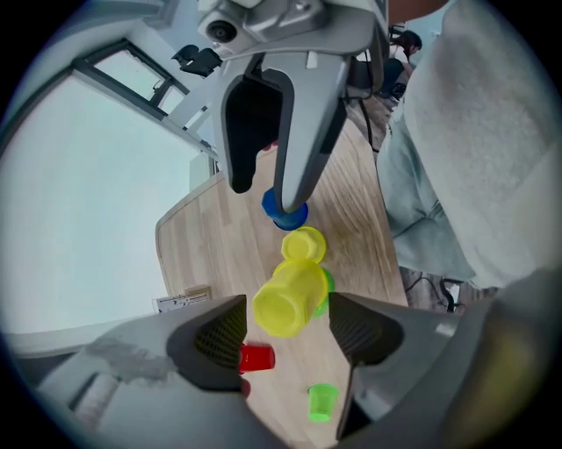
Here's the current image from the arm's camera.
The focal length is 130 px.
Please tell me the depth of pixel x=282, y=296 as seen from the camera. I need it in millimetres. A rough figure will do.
roughly 96 mm
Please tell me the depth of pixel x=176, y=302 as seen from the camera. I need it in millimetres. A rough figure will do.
roughly 228 mm
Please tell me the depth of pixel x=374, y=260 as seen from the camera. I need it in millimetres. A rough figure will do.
roughly 194 mm
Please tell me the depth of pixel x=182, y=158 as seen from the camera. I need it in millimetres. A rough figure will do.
roughly 986 mm
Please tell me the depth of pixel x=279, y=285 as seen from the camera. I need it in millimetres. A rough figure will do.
roughly 101 mm
